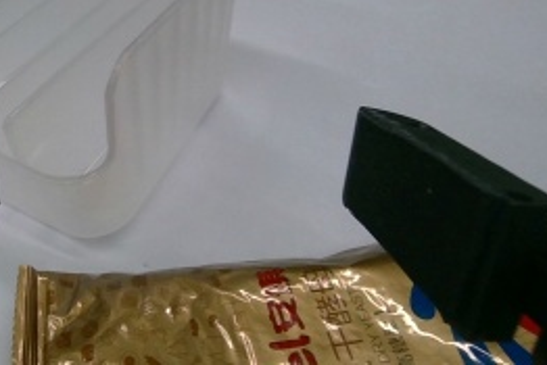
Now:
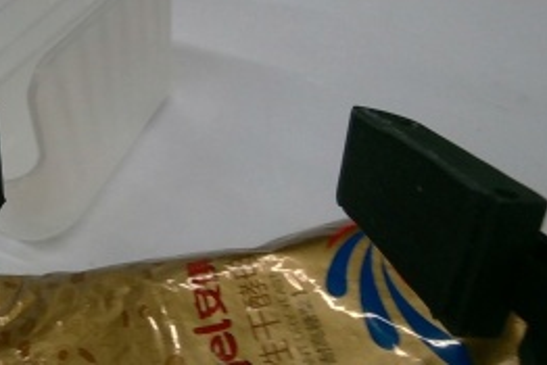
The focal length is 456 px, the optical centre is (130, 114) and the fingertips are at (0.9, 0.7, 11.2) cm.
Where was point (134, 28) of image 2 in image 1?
[202, 24]
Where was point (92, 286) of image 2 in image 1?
[157, 291]
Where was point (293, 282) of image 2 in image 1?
[374, 300]
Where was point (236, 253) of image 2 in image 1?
[308, 264]
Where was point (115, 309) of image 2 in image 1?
[183, 317]
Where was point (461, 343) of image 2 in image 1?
out of view
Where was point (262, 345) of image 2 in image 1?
[344, 364]
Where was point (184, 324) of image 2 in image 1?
[259, 337]
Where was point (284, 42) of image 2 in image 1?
[337, 42]
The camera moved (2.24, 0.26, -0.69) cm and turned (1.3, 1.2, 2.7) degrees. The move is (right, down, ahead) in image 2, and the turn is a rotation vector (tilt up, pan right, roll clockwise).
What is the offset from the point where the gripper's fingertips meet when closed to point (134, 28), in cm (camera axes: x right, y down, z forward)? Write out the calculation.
Match in image 1: (202, 24)
Lens distortion: small
With the camera's turn undone = (202, 24) rotated by (-1.3, -1.2, -2.7) degrees = (188, 32)
Shift in x = 188 − 134 = 54 px
Pixels from centre = 188 − 130 = 58 px
Depth = (focal length × move right − pixels from centre × move ahead) ÷ shift = (456 × 2.24 − 58 × (-0.69)) ÷ 54 = (1021.44 − (-40.02)) ÷ 54 = 1061.46 ÷ 54 = 19.7 cm
Right of the camera = (x − centre x) × depth ÷ focal length = (134 − 130) × 19.7 ÷ 456 = 0.2 cm
Down from the camera = (y − centre y) × depth ÷ focal length = (28 − 114) × 19.7 ÷ 456 = -3.7 cm
From the fingertips = (right, down, depth) − fingertips = (0.2, -3.7, 19.7) − (0.9, 0.7, 11.2) = (-0.7, -4.4, 8.5) cm
Would closing now pinch that exact spot? no
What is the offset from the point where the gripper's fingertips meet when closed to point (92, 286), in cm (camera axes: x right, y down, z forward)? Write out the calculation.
Match in image 1: (157, 291)
Lens distortion: small
With the camera's turn undone = (157, 291) rotated by (-1.3, -1.2, -2.7) degrees = (156, 302)
Shift in x = 156 − 92 = 64 px
Pixels from centre = 156 − 130 = 26 px
Depth = (focal length × move right − pixels from centre × move ahead) ÷ shift = (456 × 2.24 − 26 × (-0.69)) ÷ 64 = (1021.44 − (-17.94)) ÷ 64 = 1039.38 ÷ 64 = 16.2 cm
Right of the camera = (x − centre x) × depth ÷ focal length = (92 − 130) × 16.2 ÷ 456 = -1.4 cm
Down from the camera = (y − centre y) × depth ÷ focal length = (286 − 114) × 16.2 ÷ 456 = 6.1 cm
From the fingertips = (right, down, depth) − fingertips = (-1.4, 6.1, 16.2) − (0.9, 0.7, 11.2) = (-2.3, 5.4, 5.0) cm
Would closing now pinch that exact spot? no
